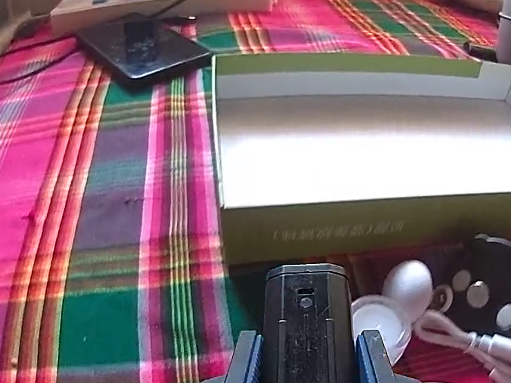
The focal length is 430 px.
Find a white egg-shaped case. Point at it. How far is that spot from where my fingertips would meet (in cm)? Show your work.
Where the fingertips would meet: at (307, 346), depth ≈ 13.1 cm
White egg-shaped case: at (409, 285), depth ≈ 16.5 cm
Ahead = object depth - fingertip depth = 16.5 - 13.1 = 3.4 cm
Right of the fingertips ≈ 4.0 cm
Down from the fingertips ≈ -1.5 cm
Straight-line distance = √(ahead² + right² + down²) = √(3.4² + 4.0² + (-1.5)²) = 5.5 cm
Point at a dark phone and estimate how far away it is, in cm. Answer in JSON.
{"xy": [145, 49], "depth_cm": 31.9}
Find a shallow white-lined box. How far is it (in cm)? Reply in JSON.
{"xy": [405, 208], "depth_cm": 18.3}
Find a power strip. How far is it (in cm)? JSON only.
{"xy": [169, 0], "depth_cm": 38.8}
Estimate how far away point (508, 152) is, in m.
0.272
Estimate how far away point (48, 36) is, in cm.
37.9
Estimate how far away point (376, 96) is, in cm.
30.0
